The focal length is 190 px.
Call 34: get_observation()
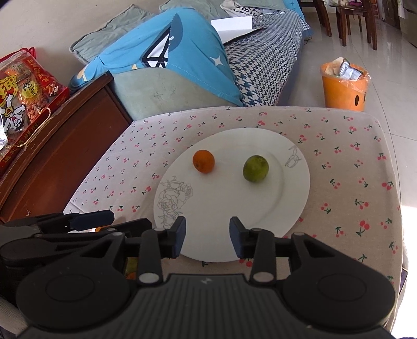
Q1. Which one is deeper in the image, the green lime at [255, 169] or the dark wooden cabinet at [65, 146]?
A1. The dark wooden cabinet.

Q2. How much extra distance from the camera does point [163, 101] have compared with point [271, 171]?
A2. 0.191 m.

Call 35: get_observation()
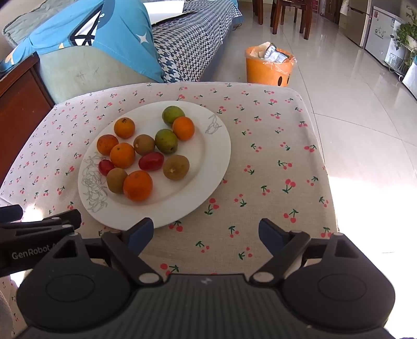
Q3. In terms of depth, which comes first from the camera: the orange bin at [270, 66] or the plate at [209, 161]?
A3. The plate.

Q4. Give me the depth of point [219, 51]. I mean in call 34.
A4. 0.306 m.

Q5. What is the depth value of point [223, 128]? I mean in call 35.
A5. 0.237 m.

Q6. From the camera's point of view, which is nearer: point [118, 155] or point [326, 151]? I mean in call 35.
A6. Point [118, 155].

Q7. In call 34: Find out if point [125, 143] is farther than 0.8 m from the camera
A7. Nope.

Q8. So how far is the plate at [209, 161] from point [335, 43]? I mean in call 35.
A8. 2.498 m.

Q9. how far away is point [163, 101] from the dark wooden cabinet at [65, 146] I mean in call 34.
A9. 0.264 m.

